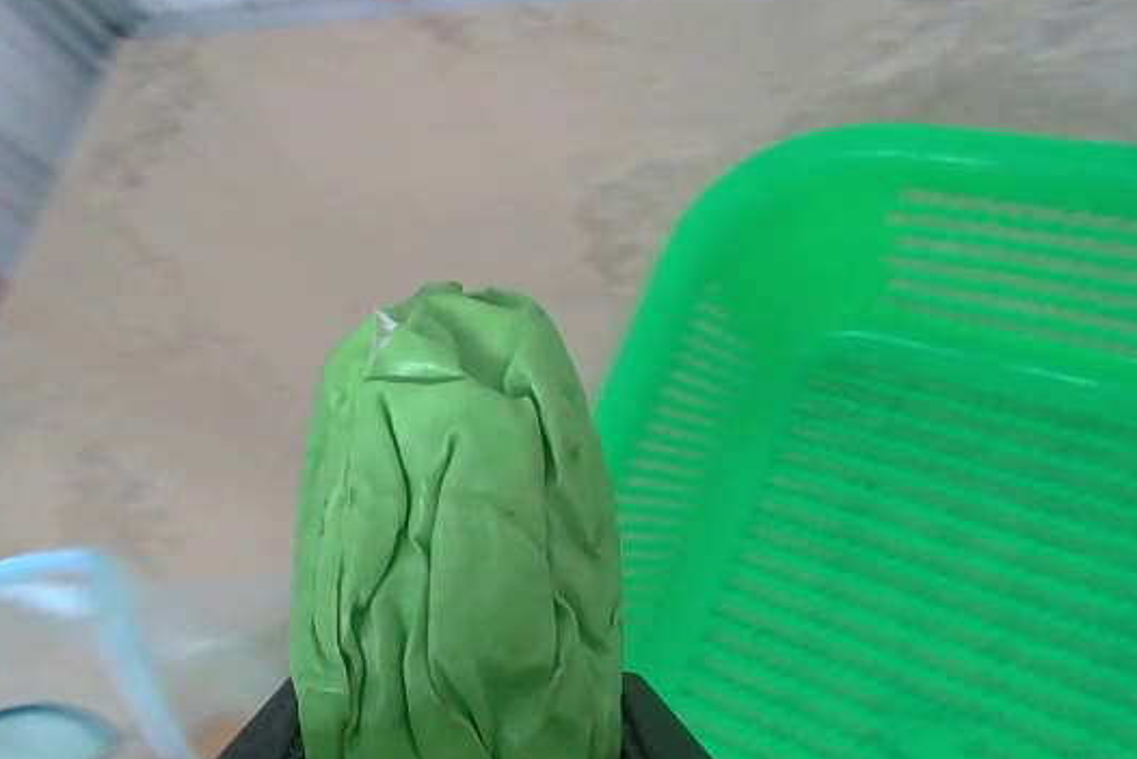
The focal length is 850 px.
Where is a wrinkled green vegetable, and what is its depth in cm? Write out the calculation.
Position in the image: (455, 660)
Edge pixels: (294, 623), (618, 618)
Size in the image = √((618 - 294)² + (623 - 618)²) = 324 px
Actual size ≈ 3.5 cm
Distance from the camera = focal length × actual size / size in the image = 850 × 3.5 / 324 = 9.2 cm
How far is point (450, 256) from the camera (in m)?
0.478
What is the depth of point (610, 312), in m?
0.425
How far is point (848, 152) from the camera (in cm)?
29.7
